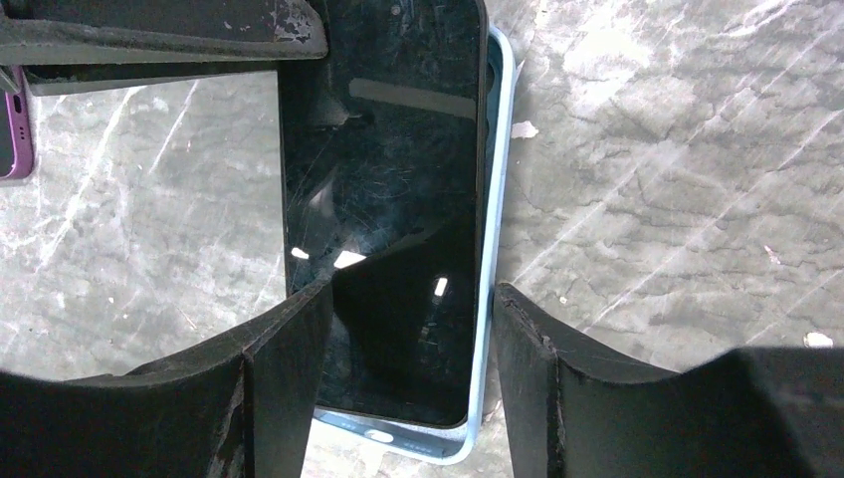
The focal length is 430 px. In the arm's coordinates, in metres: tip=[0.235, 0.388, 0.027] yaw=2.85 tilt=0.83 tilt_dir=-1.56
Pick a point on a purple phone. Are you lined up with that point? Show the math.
Purple phone: pixel (22, 166)
Spot straight below the gripper: (414, 290)
Error right in the picture ~ -0.206 m
Error up in the picture ~ 0.048 m
Picture right, in the arm's axes = (cos(yaw), sin(yaw)) = (cos(2.85), sin(2.85)) = (-0.958, 0.287)
Picture up, in the arm's axes = (-sin(yaw), cos(yaw)) = (-0.287, -0.958)
Move = error right * picture right + error up * picture up = -0.206 * (-0.958, 0.287) + 0.048 * (-0.287, -0.958) = (0.184, -0.105) m
Goal = tip + move = (0.235, 0.388) + (0.184, -0.105) = (0.419, 0.283) m
Distance to move = sqrt(0.184**2 + (-0.105)**2) = 0.212 m
Lined up (within 0.02 m)? 0.212 >= 0.02, so no
